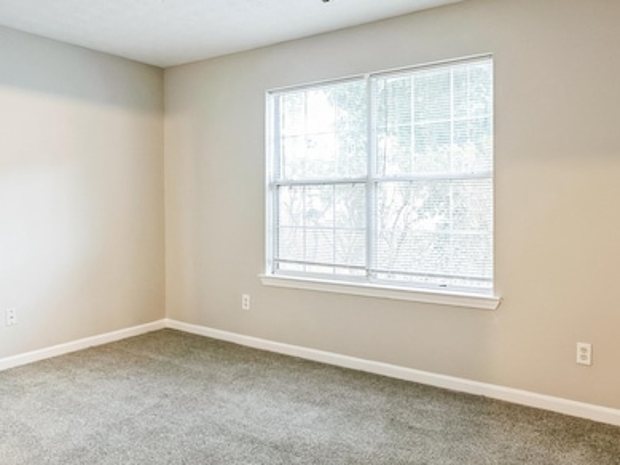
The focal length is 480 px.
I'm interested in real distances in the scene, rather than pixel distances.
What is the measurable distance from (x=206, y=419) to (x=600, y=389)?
2.17m

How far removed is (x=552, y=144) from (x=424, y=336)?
145 centimetres

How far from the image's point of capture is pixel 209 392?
3.16m

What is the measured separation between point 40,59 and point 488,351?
386 cm

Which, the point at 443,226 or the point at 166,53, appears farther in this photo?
the point at 166,53

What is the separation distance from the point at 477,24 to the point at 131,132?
10.2ft

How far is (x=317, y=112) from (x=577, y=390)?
2.56 metres

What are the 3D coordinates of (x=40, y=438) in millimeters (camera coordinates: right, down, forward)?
(-1346, 1038, 2626)

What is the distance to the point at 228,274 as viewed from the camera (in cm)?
426

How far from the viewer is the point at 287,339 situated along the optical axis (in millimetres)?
3894

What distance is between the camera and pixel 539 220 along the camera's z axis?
2658 mm

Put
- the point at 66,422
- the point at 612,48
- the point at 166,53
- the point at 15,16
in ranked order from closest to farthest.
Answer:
the point at 612,48
the point at 66,422
the point at 15,16
the point at 166,53

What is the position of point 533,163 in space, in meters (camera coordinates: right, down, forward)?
(1.30, -0.40, 2.66)

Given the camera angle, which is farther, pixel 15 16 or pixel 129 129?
pixel 129 129

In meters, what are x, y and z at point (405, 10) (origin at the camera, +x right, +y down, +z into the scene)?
(0.64, -1.47, 3.06)

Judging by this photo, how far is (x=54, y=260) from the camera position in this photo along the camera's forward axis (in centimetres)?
402

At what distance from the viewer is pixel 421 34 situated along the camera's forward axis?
306cm

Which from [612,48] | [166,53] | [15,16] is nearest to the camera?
[612,48]

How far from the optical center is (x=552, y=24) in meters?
2.55

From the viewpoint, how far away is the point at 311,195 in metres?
3.75

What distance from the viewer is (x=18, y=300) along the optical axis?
383cm

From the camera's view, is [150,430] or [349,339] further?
[349,339]

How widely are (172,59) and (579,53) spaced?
334 centimetres
